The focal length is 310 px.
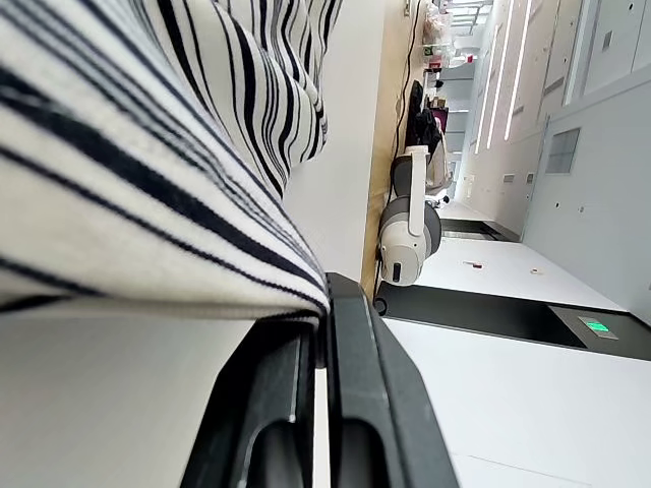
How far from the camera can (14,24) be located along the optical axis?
1.41 inches

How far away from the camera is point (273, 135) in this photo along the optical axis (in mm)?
136

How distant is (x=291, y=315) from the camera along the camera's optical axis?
0.227ft

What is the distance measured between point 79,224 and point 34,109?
1.4cm

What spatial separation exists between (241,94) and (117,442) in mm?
119

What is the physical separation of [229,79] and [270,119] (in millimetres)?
27

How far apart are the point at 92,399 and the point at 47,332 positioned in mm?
24

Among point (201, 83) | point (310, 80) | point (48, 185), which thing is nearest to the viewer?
point (48, 185)

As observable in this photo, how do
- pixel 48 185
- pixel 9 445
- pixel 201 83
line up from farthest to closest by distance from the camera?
pixel 201 83 > pixel 9 445 > pixel 48 185

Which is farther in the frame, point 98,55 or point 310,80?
point 310,80

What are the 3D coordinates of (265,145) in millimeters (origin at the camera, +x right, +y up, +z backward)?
(-25, 51, -135)

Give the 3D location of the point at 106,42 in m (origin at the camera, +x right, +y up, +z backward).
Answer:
(-0.030, 0.031, -0.043)

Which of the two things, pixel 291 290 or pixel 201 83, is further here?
pixel 201 83

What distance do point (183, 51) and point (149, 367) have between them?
0.311 ft

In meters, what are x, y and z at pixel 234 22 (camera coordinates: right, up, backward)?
(-0.028, 0.077, -0.098)

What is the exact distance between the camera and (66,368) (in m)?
0.072

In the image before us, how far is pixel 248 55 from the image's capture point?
0.106 m

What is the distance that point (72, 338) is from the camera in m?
0.072

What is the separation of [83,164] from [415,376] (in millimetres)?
62

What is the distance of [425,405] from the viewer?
56mm

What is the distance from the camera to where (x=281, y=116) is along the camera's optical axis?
13.5 centimetres

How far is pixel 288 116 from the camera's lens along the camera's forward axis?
14.0cm

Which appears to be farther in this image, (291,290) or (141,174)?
(291,290)
